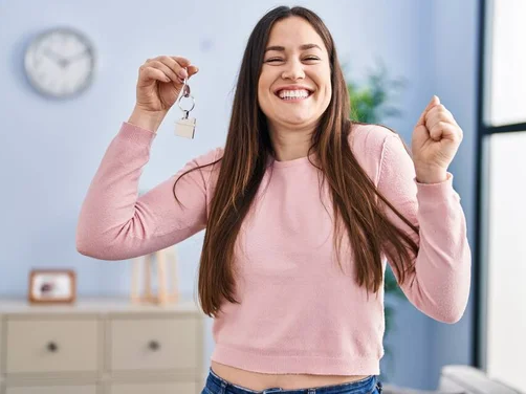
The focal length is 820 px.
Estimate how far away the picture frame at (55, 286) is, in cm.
348.4
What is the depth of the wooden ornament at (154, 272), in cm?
358.2
